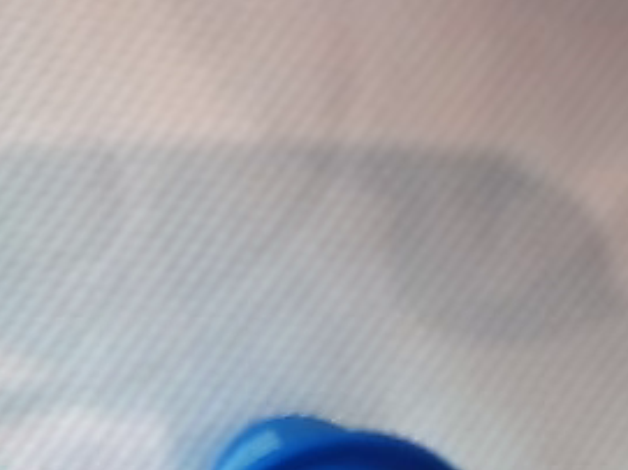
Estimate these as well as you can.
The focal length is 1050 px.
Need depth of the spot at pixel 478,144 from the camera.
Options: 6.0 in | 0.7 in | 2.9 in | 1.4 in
6.0 in
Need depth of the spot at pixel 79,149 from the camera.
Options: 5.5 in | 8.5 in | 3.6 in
5.5 in
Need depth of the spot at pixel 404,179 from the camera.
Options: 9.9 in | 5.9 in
5.9 in
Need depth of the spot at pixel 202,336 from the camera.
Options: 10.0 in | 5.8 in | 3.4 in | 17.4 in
5.8 in
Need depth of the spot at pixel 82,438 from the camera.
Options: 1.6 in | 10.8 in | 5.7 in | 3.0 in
5.7 in
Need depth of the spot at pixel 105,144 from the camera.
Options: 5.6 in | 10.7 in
5.6 in
